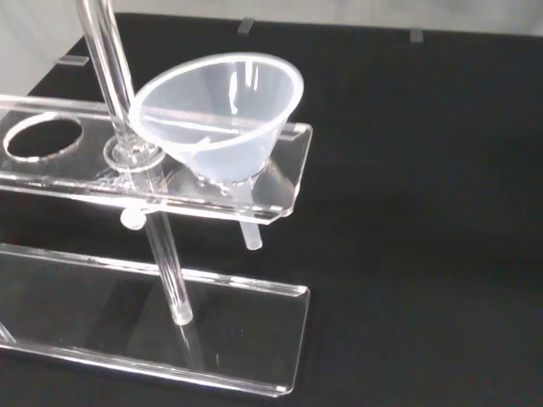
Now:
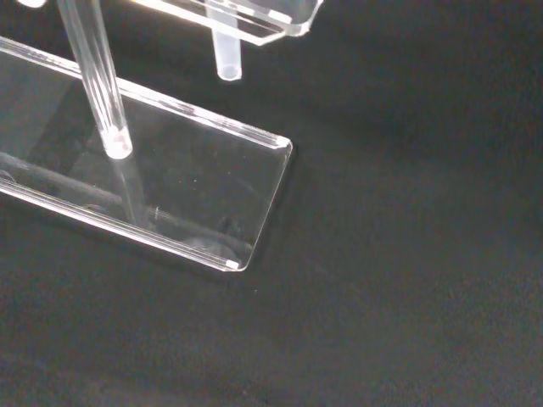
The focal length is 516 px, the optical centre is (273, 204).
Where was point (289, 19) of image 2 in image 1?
[281, 207]
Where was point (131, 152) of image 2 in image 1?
[192, 318]
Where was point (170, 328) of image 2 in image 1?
out of view
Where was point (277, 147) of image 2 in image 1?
[299, 295]
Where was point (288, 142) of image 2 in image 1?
[306, 289]
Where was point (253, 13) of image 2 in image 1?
[261, 209]
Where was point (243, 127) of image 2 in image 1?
[270, 284]
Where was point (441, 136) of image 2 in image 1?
[422, 262]
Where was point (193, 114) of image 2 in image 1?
[232, 282]
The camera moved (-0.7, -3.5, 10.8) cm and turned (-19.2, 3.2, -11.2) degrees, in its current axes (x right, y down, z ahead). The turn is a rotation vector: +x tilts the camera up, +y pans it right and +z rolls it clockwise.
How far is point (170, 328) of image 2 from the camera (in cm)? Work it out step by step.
Match in image 1: out of view, so can't triangulate
Depth by eye ≈ 28.3 cm
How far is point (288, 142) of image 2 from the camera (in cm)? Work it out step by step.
Match in image 1: (306, 289)
Lens distortion: small
With the camera's turn undone = (306, 289) rotated by (19.2, -3.2, 11.2) degrees = (277, 117)
Parallax in y = 117 − 142 = -25 px
Pixels from centre = 117 − 204 = -87 px
Depth = (focal length × move down − pixels from centre × move ahead) / parallax = (516 × (-3.5) − (-87) × 10.8) / (-25) = (-1806 − (-939.6)) / (-25) = -866.4 / (-25) = 34.7 cm
